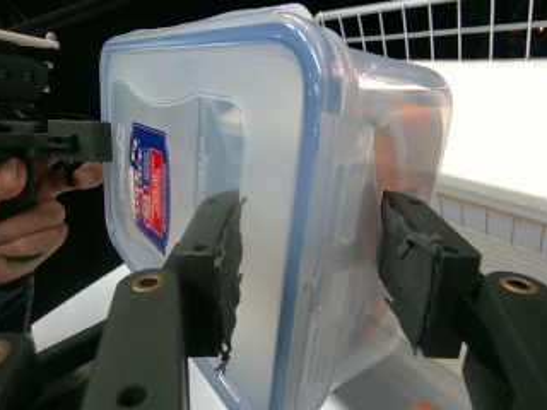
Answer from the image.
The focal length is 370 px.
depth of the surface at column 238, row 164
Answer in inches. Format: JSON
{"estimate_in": 4.4}

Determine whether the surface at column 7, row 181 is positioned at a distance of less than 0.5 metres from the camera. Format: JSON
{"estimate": true}

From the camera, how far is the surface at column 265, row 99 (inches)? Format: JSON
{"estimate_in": 3.7}

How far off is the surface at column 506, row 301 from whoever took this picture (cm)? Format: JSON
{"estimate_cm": 6.4}

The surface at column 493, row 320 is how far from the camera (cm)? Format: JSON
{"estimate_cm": 6.3}

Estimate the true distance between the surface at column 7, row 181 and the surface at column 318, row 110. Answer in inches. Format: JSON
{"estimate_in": 8.7}

